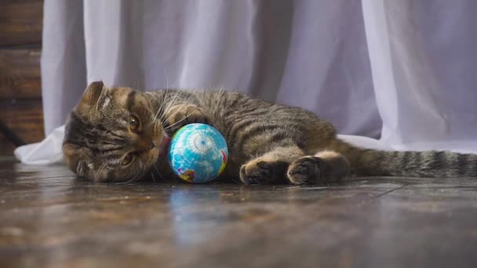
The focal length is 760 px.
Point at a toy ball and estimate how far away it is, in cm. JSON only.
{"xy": [198, 153], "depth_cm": 80.5}
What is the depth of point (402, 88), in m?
1.062
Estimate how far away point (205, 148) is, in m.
0.809
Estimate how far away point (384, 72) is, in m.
1.059
